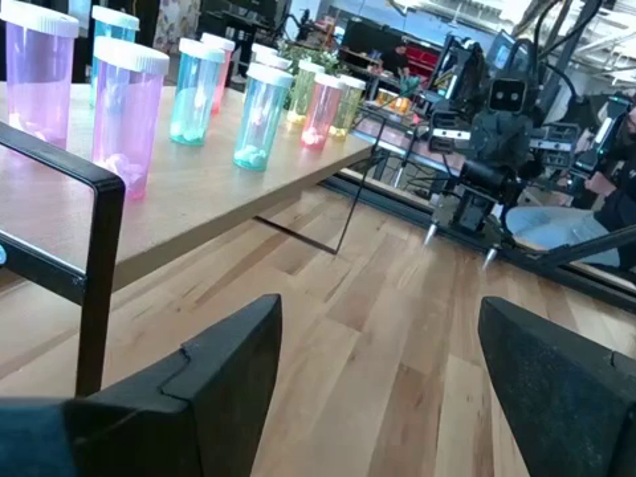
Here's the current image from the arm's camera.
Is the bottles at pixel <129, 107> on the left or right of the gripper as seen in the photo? The answer is left.
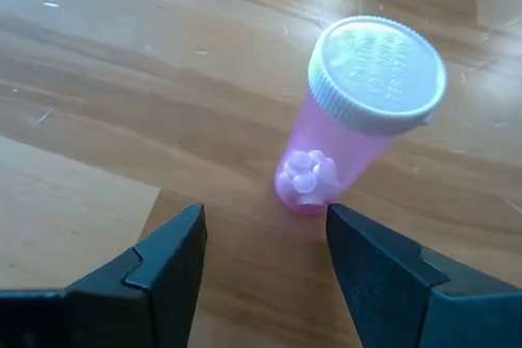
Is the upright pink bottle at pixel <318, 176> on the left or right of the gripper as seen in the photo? The answer is right.
